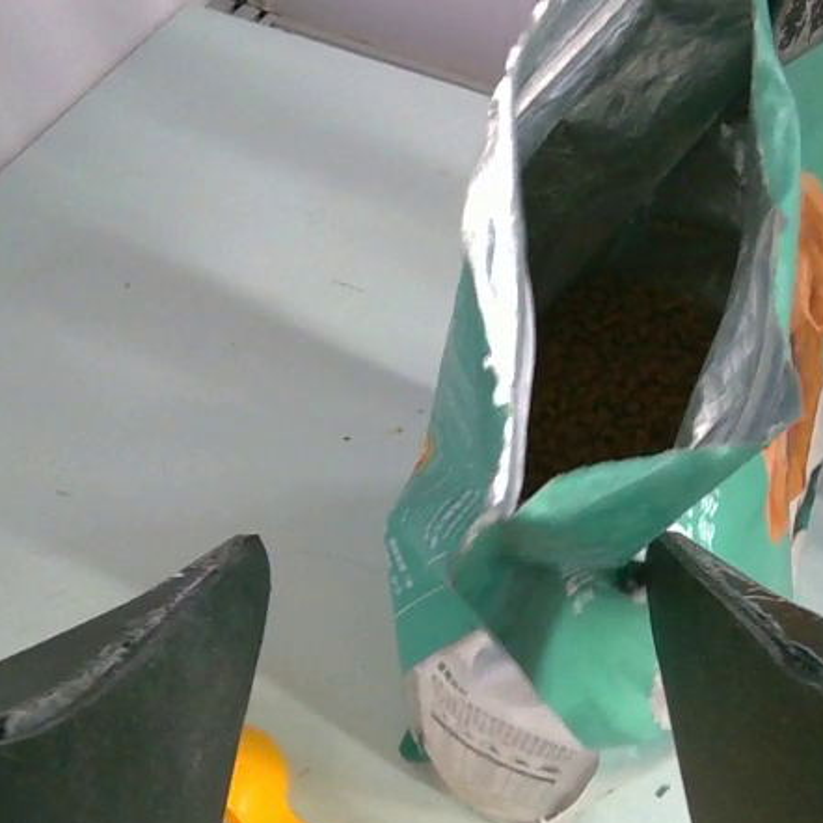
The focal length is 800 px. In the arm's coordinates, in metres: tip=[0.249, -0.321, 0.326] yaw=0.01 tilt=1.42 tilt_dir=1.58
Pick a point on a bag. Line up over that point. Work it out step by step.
Bag: at (542, 656)
Where the gripper would land: (458, 797)
Offset right in the image ≈ 0.018 m
Offset up in the image ≈ -0.014 m (measured in the arm's xy plane; from this camera angle, the point appears above the landing spot)
Image right, in the arm's axes = (cos(yaw), sin(yaw)) = (cos(0.01), sin(0.01)) = (1.000, 0.010)
Image up, in the arm's axes = (-sin(yaw), cos(yaw)) = (-0.010, 1.000)
Move = offset right × image right + offset up × image up = 0.018 × (1.000, 0.010) + (-0.014) × (-0.010, 1.000) = (0.018, -0.014) m
Target = tip + move = (0.249, -0.321) + (0.018, -0.014) = (0.267, -0.335) m
Length of the move = √(0.018² + (-0.014)²) = 0.023 m
Lined up before the move (within 0.02 m)? 0.023 ≥ 0.02, so no
